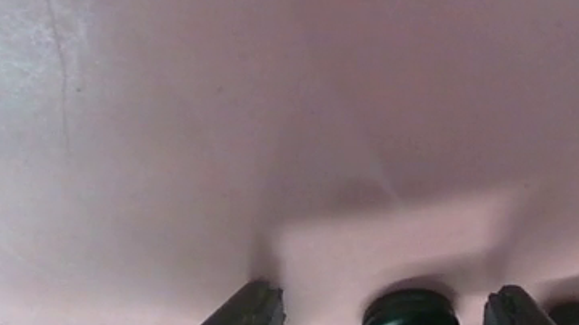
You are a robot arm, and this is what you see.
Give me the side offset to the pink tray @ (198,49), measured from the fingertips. left 0.021 meters
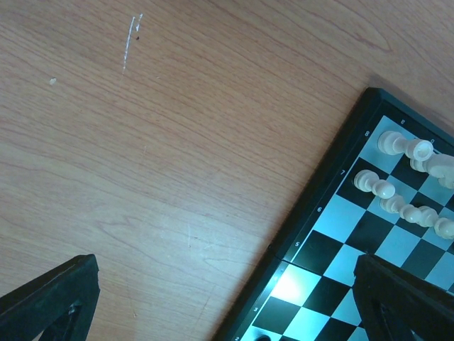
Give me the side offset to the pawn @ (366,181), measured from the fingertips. right 0.098 meters
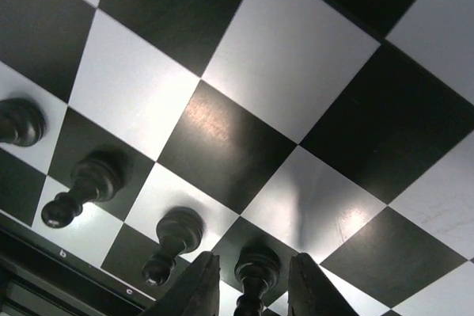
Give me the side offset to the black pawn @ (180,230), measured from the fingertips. left 0.025 meters
